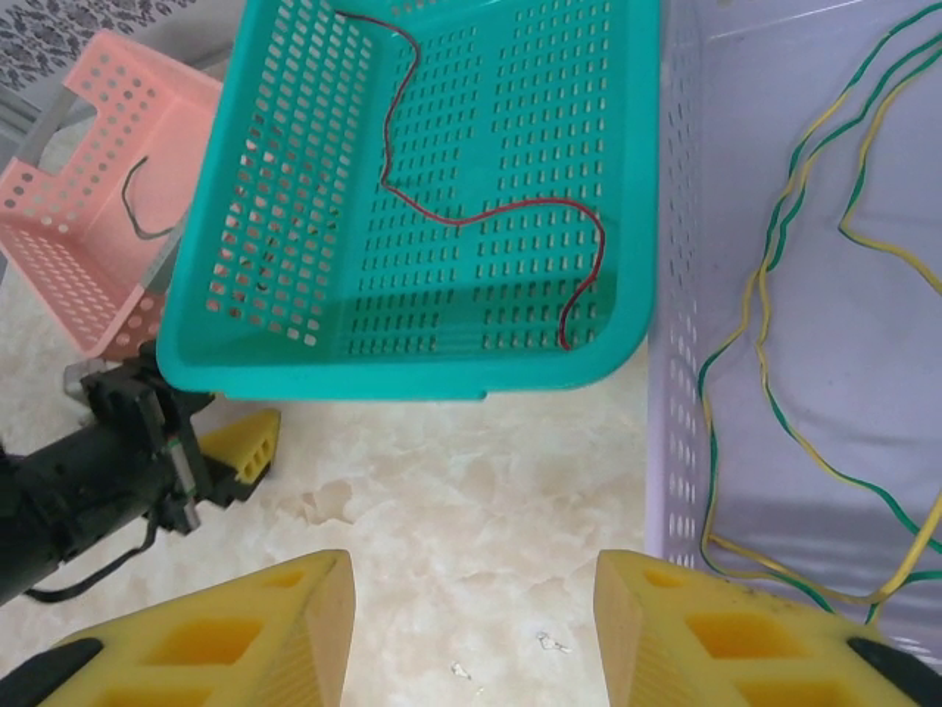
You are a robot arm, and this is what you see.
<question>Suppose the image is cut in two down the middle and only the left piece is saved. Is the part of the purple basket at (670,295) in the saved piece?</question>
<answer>no</answer>
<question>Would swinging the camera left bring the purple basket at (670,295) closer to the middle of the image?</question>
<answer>no</answer>
